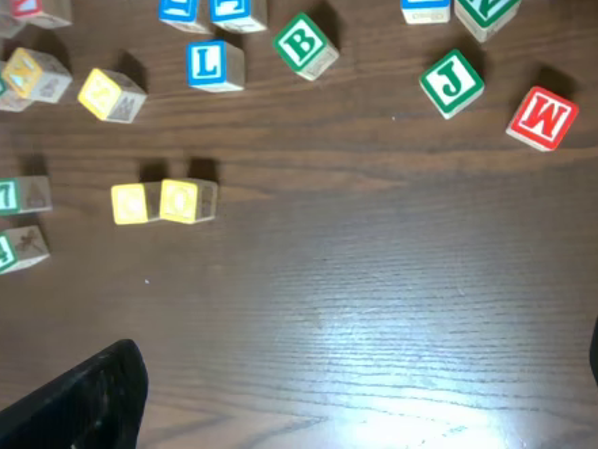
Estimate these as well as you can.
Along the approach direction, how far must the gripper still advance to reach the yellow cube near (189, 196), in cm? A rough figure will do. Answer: 22 centimetres from the fingertips.
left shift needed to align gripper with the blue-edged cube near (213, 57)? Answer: yes
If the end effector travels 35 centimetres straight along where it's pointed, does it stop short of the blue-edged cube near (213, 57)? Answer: no
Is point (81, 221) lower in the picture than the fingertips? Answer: No.
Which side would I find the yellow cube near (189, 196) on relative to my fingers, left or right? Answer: Left, I think.
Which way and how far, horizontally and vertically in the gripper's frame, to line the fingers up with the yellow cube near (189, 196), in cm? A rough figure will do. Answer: Move 12 centimetres to the left and 6 centimetres down.
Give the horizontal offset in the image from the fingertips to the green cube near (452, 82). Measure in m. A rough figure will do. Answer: Maybe 0.06 metres to the right.
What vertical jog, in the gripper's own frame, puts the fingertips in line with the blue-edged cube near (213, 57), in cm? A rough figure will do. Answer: It's 4 centimetres up in the gripper's frame.
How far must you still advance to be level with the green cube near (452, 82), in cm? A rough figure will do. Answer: About 21 centimetres along the axis.
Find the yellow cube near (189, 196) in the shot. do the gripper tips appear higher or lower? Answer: In the shot, the gripper tips appear lower than the yellow cube near (189, 196).
